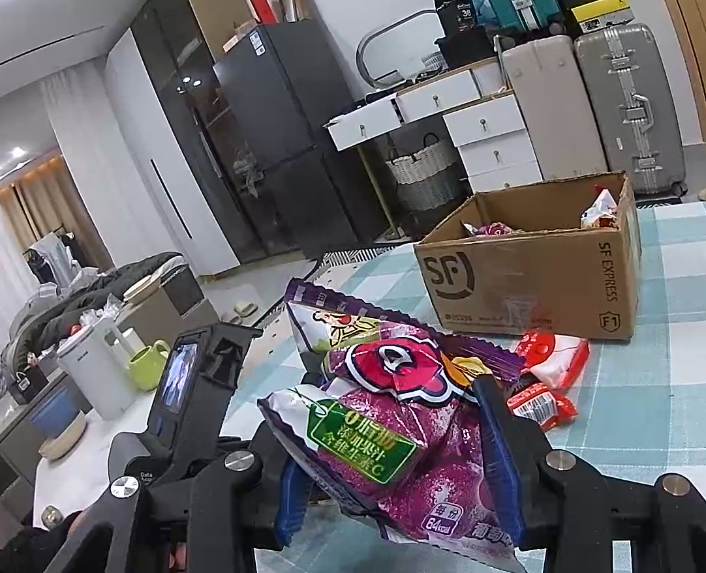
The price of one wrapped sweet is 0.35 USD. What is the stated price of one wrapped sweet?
0.35 USD

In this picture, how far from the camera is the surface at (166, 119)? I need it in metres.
2.77 m.

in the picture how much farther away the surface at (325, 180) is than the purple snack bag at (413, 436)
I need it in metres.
2.13 m.

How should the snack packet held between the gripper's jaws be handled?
Grip it gently to avoid crushing or bursting it.

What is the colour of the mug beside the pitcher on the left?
Light green

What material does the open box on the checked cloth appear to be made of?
Corrugated cardboard

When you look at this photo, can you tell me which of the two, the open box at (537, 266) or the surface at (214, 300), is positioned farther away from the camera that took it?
The surface at (214, 300).

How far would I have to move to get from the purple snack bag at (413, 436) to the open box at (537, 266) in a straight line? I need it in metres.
0.26 m.

